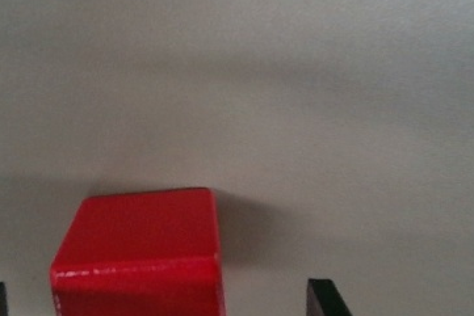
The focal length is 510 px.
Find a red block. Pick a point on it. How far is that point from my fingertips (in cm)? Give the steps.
Where the fingertips would meet: at (160, 291), depth ≈ 16.4 cm
Red block: at (137, 277), depth ≈ 14.0 cm
Forward = object depth − fingertip depth = 14.0 − 16.4 = -2.4 cm
Right of the fingertips ≈ -0.5 cm
Down from the fingertips ≈ -1.3 cm
Straight-line distance = √(forward² + right² + down²) = √((-2.4)² + (-0.5)² + (-1.3)²) = 2.8 cm
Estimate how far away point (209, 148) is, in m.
0.18
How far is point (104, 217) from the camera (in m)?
0.17
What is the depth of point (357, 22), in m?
0.17
